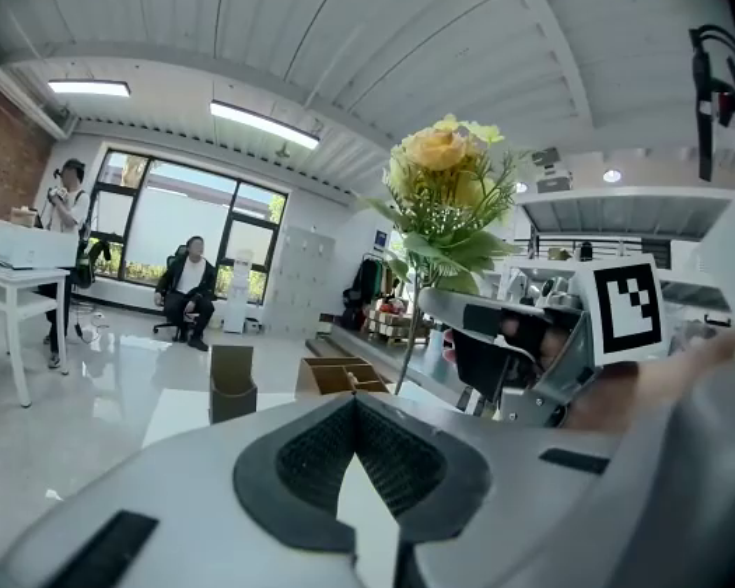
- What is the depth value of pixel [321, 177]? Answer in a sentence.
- Relative to the camera, pixel [321, 177] sits at a depth of 3.404 meters.
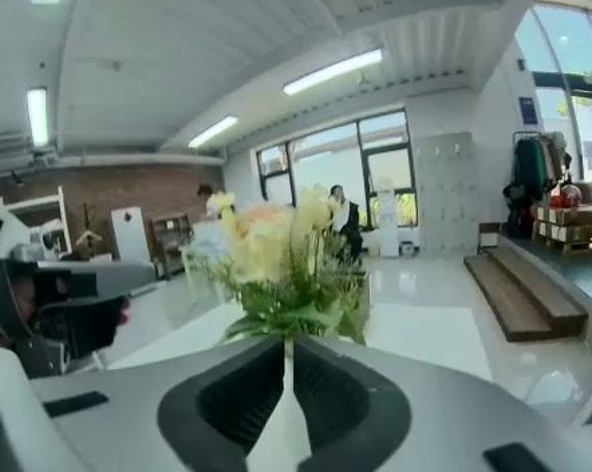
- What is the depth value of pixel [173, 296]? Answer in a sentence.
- Relative to the camera, pixel [173, 296] sits at a depth of 2.826 meters.
